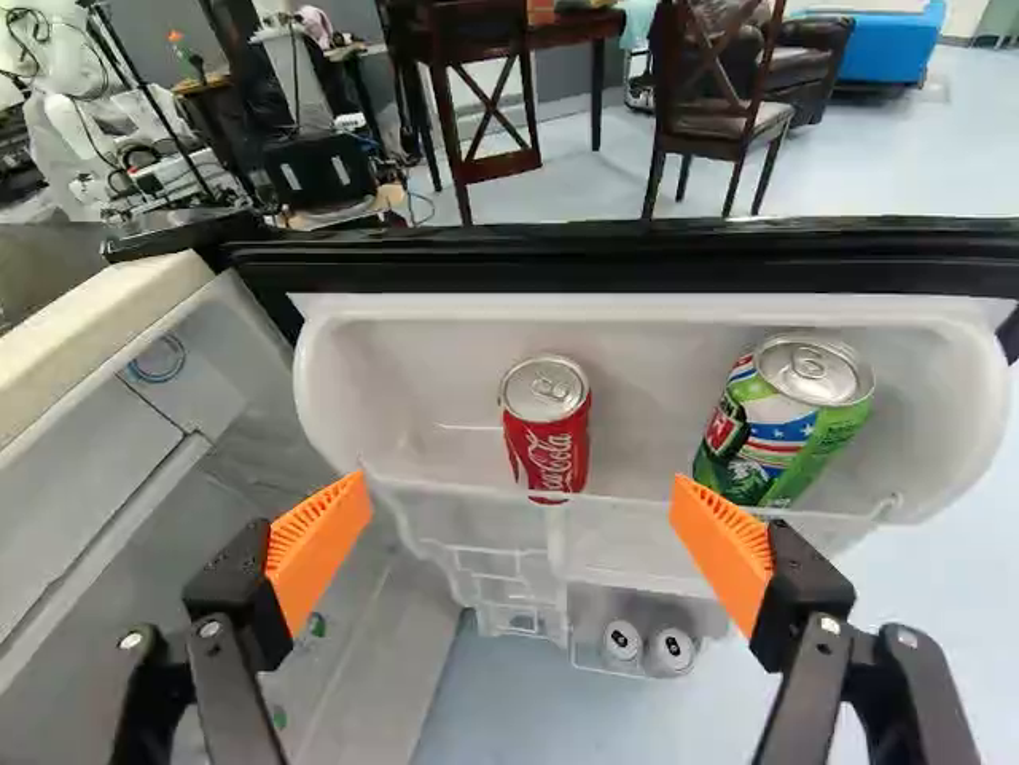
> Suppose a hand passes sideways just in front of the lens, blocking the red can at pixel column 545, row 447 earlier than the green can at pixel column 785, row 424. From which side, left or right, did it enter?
left
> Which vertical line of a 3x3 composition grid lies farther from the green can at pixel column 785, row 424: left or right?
left
